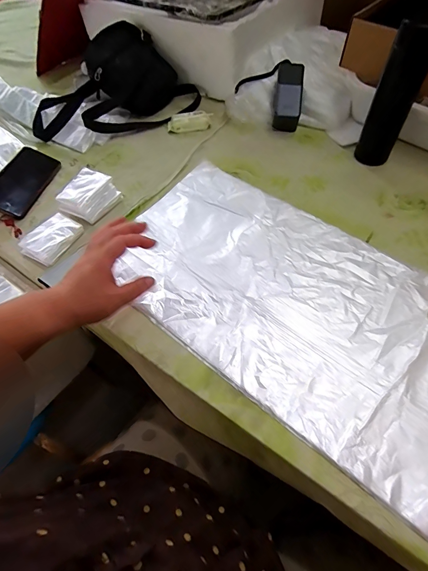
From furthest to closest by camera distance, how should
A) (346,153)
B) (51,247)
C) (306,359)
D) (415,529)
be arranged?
(346,153)
(51,247)
(306,359)
(415,529)

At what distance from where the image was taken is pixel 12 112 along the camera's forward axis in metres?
0.815

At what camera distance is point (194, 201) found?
1.905ft

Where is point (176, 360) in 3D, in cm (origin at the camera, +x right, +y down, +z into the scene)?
(-5.0, 10.0, 42.7)

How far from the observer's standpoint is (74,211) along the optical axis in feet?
1.844

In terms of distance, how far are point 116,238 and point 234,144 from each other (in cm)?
39.1

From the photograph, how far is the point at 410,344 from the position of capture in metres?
0.405

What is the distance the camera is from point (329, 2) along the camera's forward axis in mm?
1221

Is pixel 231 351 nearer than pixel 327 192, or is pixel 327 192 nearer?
pixel 231 351

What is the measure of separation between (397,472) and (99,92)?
0.895 meters

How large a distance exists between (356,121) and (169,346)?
614 mm

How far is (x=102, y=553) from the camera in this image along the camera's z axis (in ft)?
0.748

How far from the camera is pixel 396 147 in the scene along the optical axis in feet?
2.049

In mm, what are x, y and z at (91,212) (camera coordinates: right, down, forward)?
(-216, -130, 566)

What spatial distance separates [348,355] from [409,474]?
0.134 meters

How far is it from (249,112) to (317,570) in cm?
79.8

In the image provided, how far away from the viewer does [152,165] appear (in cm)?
66.4

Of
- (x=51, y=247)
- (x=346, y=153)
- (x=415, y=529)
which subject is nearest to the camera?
(x=415, y=529)

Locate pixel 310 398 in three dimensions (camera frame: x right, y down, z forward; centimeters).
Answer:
(11.5, 13.5, 38.2)

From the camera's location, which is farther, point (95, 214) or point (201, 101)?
point (201, 101)

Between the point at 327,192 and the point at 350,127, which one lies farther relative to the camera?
the point at 350,127

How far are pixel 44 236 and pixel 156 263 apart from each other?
20.3 cm

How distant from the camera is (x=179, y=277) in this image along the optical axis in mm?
492
